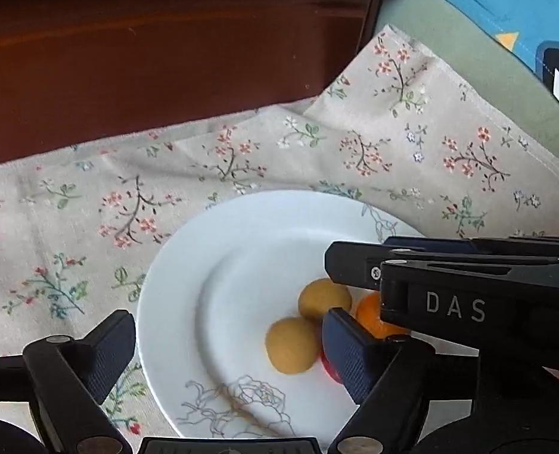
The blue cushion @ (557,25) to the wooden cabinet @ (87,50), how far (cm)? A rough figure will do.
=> 32 centimetres.
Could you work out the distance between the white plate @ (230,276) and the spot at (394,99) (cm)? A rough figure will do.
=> 22 centimetres.
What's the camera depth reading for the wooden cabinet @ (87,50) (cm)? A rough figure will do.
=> 25 centimetres.
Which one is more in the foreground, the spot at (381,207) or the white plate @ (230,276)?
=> The white plate @ (230,276).
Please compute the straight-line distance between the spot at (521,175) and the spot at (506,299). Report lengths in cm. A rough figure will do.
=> 24 centimetres.
